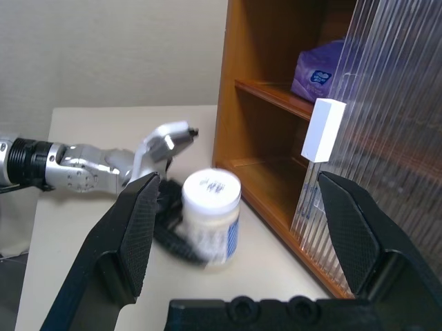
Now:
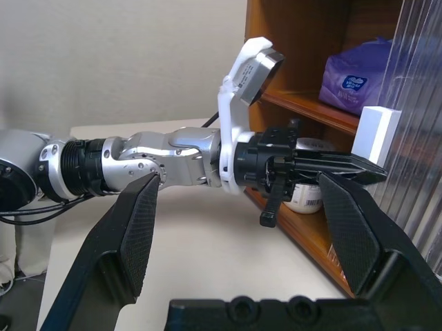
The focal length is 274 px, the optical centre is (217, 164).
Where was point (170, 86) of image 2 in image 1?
[155, 72]
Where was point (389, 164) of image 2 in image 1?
[340, 149]
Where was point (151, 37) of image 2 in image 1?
[137, 22]
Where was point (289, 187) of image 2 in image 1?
moved
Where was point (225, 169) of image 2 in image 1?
moved
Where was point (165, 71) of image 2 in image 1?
[150, 57]
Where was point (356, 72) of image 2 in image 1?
[323, 68]
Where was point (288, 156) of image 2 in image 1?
moved
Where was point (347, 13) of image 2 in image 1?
[321, 12]
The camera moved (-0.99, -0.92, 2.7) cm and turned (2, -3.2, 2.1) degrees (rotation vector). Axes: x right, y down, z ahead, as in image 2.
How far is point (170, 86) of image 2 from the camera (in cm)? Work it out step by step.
In image 1: (155, 72)
Lens distortion: small
With the camera's turn undone = (155, 72) rotated by (-2, 3.2, -2.1) degrees = (168, 85)
Shift in x = 168 - 170 = -2 px, too small to triangulate
Depth by eye ≈ 93.1 cm
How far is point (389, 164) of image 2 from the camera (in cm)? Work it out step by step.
In image 1: (340, 149)
Lens distortion: small
With the camera's turn undone = (340, 149) rotated by (-2, 3.2, -2.1) degrees = (358, 153)
Shift in x = 358 - 389 = -31 px
Pixels from centre = 358 - 217 = 141 px
Depth = (focal length · move right - pixels from centre · move ahead) / shift = (274 · (-0.99) - 141 · 2.7) / (-31) = (-271.26 - 380.7) / (-31) = -651.96 / (-31) = 21.0 cm
